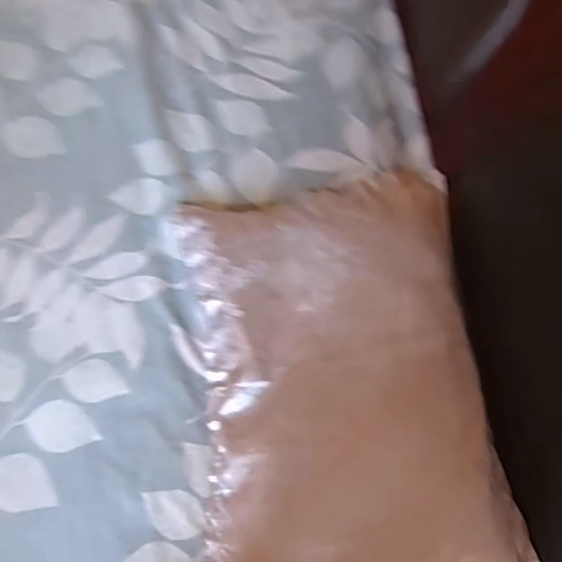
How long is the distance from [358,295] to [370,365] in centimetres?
11.1

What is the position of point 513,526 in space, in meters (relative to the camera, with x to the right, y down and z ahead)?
(0.337, 0.354, 0.741)

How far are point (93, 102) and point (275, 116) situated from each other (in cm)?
34.1

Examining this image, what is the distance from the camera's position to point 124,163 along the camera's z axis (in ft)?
3.46

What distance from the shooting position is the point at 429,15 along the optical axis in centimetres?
113.3

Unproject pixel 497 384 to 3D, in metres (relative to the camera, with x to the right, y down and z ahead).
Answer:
(0.348, 0.166, 0.856)

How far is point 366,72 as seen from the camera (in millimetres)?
1118

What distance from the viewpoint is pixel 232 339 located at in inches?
33.25

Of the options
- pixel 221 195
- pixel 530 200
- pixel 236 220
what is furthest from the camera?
pixel 221 195

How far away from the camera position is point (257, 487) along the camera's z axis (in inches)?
29.63

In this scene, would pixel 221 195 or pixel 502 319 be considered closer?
pixel 502 319

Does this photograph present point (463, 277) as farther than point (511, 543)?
Yes

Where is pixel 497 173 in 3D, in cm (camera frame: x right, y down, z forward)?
(34.6, -16.3, 90.4)

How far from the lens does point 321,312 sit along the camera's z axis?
0.85 m

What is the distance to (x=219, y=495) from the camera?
2.524ft

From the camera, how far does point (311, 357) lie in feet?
2.73

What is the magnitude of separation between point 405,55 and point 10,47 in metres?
0.75

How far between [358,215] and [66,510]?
63.6 cm

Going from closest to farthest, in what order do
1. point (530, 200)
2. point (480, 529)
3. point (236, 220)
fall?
point (480, 529) → point (530, 200) → point (236, 220)

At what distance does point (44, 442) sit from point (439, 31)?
0.99 m

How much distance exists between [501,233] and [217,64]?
24.41 inches

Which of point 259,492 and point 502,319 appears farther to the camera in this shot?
point 502,319

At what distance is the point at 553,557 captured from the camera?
713 millimetres
